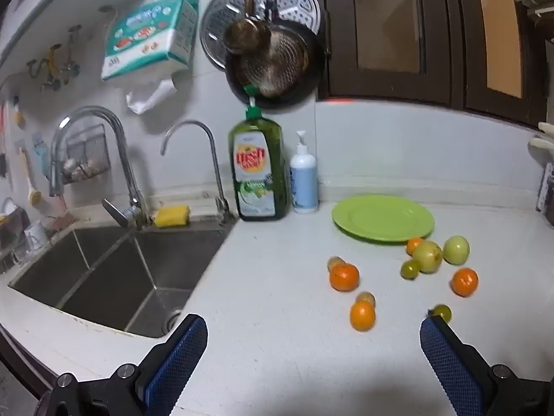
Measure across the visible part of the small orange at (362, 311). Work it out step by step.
Actual span ≈ 3.7 cm
Opposite edges: (362, 300), (362, 331)
Apparent span = 331 − 300 = 31 px
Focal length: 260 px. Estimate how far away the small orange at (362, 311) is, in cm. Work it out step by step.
Distance from the camera = focal length × actual span / apparent span = 260 × 3.7 / 31 = 31.0 cm
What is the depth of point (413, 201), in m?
0.64
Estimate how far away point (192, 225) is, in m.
0.61
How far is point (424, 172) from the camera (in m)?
0.61
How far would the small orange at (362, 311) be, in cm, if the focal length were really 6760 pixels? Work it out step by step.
Distance from the camera = focal length × actual span / apparent span = 6760 × 3.7 / 31 = 806.8 cm
